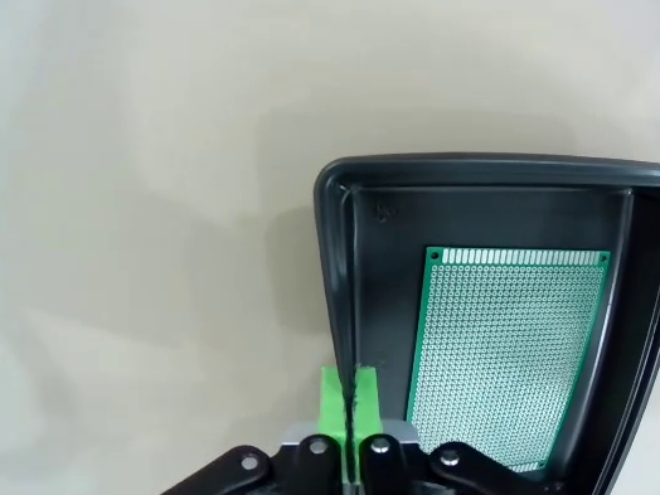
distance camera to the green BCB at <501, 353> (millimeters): 172
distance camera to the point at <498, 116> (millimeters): 147
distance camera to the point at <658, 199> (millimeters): 138
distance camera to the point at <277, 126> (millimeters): 146
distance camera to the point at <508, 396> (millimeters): 180
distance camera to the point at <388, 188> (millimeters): 148
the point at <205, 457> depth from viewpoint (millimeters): 190
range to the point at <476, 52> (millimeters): 139
